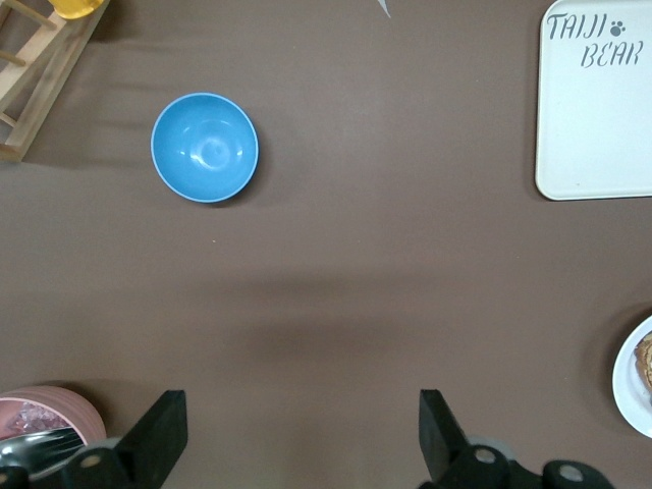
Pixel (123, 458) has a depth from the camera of 11cm.
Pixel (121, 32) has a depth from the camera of 52cm.
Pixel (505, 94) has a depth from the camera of 54cm.
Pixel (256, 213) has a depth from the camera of 56cm.
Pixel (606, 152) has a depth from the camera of 55cm.
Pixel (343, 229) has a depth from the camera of 56cm.
